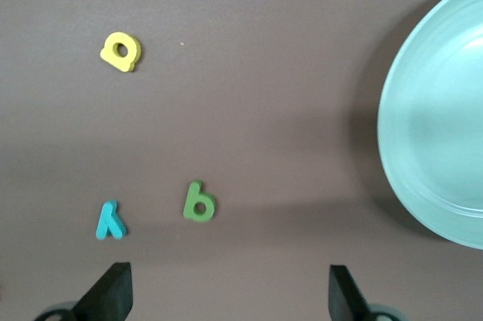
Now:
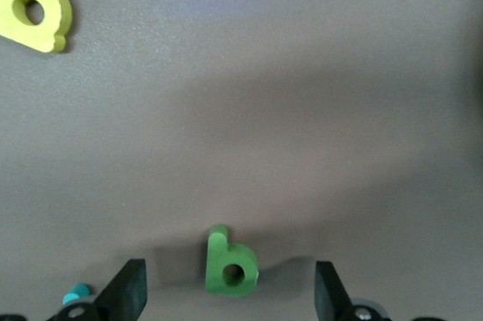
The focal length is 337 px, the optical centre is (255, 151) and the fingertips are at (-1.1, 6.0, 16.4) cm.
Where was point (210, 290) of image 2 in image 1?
[185, 216]
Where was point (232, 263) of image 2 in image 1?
[200, 202]
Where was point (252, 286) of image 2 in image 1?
[210, 217]
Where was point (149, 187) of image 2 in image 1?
[163, 151]
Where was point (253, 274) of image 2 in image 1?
[211, 210]
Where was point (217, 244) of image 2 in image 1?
[193, 189]
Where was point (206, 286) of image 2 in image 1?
[184, 214]
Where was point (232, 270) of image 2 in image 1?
[199, 205]
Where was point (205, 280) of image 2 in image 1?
[184, 211]
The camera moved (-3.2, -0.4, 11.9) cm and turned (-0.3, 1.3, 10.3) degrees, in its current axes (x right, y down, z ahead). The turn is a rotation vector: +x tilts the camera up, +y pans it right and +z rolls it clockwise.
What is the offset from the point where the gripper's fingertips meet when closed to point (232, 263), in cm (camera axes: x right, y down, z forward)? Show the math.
Same point in image 1: (200, 202)
Lens distortion: small
Without the rotation = (200, 202) rotated by (0.3, -1.3, -10.3) degrees = (202, 210)
Shift in y = 210 - 263 = -53 px
Pixels from centre = 210 - 151 = 59 px
Depth = (focal length * move down - pixels from centre * move ahead) / shift = (337 * (-0.4) - 59 * 11.9) / (-53) = (-134.8 - 702.1) / (-53) = -836.9 / (-53) = 15.8 cm
Right of the camera = (x - centre x) * depth / focal length = (232 - 255) * 15.8 / 337 = -1.1 cm
Down from the camera = (y - centre y) * depth / focal length = (263 - 151) * 15.8 / 337 = 5.3 cm
From the fingertips = (right, down, depth) - fingertips = (-1.1, 5.3, 15.8) - (-1.1, 6.0, 16.4) = (0.0, -0.7, -0.6) cm
Is that point where the fingertips would close? yes
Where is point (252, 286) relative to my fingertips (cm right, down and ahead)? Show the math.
Same point in image 1: (210, 217)
Lens distortion: small
Without the rotation = (210, 217) rotated by (0.3, -1.3, -10.3) degrees = (215, 223)
Shift in y = 223 - 286 = -63 px
Pixels from centre = 223 - 151 = 72 px
Depth = (focal length * move down - pixels from centre * move ahead) / shift = (337 * (-0.4) - 72 * 11.9) / (-63) = (-134.8 - 856.8) / (-63) = -991.6 / (-63) = 15.7 cm
Right of the camera = (x - centre x) * depth / focal length = (252 - 255) * 15.7 / 337 = -0.1 cm
Down from the camera = (y - centre y) * depth / focal length = (286 - 151) * 15.7 / 337 = 6.3 cm
From the fingertips = (right, down, depth) - fingertips = (-0.1, 6.3, 15.7) - (-1.1, 6.0, 16.4) = (1.0, 0.3, -0.7) cm
Is that point where the fingertips would close? yes
